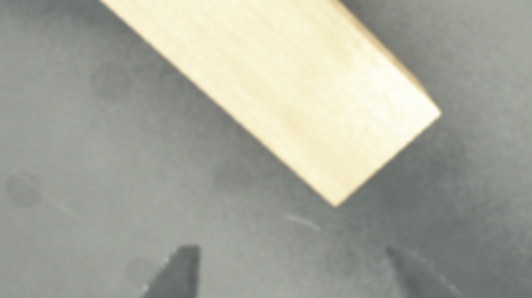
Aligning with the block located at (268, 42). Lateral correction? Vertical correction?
Left by 0.3cm, then up by 2.7cm

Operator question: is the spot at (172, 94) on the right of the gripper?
No

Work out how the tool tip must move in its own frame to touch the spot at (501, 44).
Right by 6.6cm, then up by 1.9cm, then forward by 8.3cm

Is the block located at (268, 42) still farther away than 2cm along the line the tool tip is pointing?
Yes

